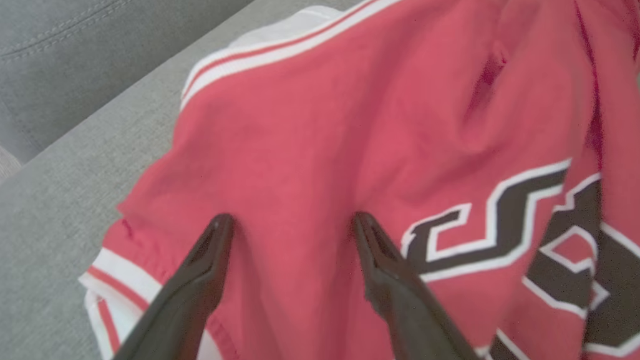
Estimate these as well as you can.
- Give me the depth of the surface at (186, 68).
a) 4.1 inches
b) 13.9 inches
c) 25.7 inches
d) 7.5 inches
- d
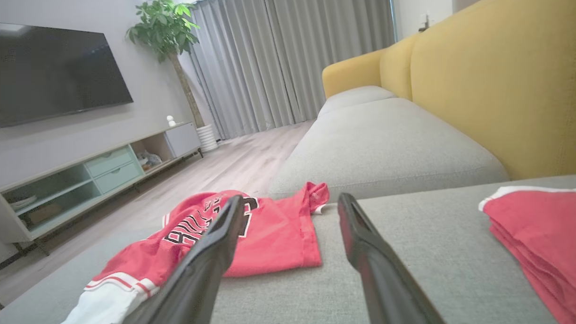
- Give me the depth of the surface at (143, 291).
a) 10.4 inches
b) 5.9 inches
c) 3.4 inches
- a
